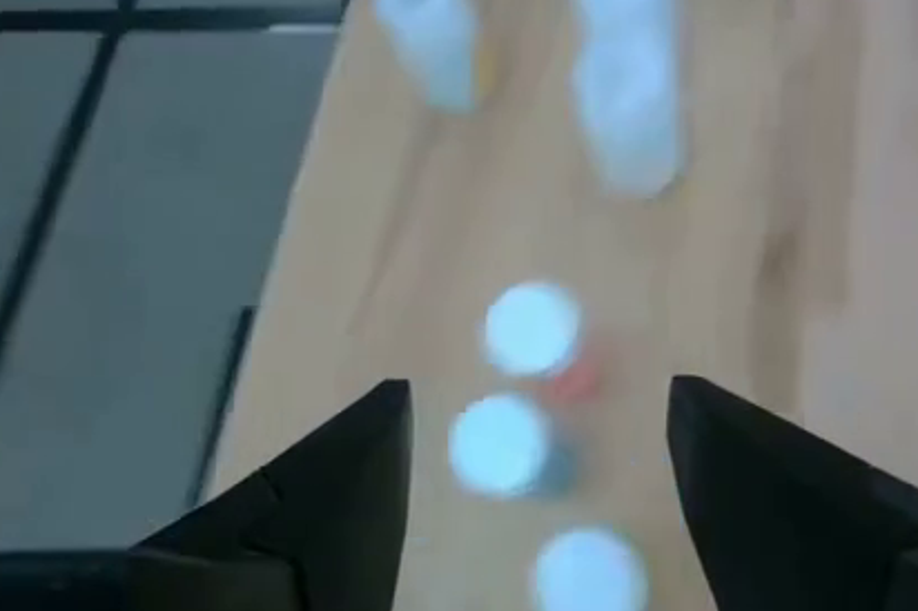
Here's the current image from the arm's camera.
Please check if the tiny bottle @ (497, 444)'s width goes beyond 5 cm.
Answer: No.
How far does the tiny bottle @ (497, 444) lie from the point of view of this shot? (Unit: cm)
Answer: The depth is 19.0 cm.
